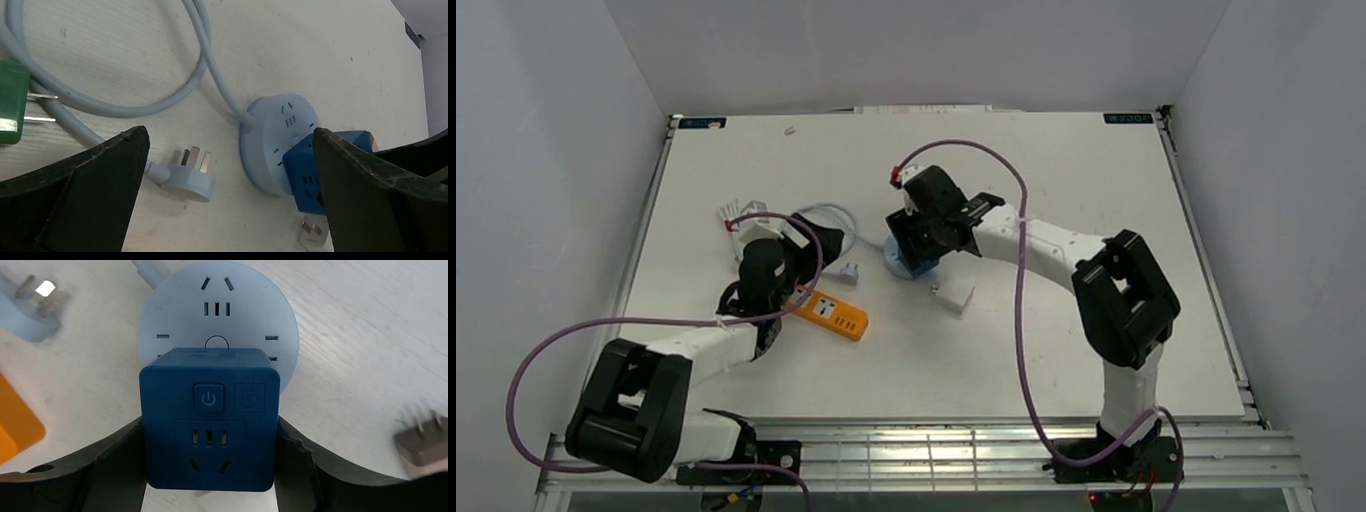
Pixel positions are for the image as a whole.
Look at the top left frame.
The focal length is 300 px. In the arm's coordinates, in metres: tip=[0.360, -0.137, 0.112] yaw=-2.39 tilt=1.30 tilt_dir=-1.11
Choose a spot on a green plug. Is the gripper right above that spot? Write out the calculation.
Green plug: pixel (12, 104)
Where the gripper would land: (137, 150)
Error right in the image: about -0.080 m
Error up in the image: about 0.013 m
Image right, in the arm's axes = (cos(yaw), sin(yaw)) = (cos(-2.39), sin(-2.39)) = (-0.731, -0.683)
Image up, in the arm's axes = (-sin(yaw), cos(yaw)) = (0.683, -0.731)
Move = error right * image right + error up * image up = -0.080 * (-0.731, -0.683) + 0.013 * (0.683, -0.731) = (0.067, 0.045) m
Goal = tip + move = (0.360, -0.137) + (0.067, 0.045) = (0.427, -0.092) m
Distance to move = sqrt(0.067^2 + 0.045^2) = 0.081 m
Lined up (within 0.02 m)? 0.081 >= 0.02, so no
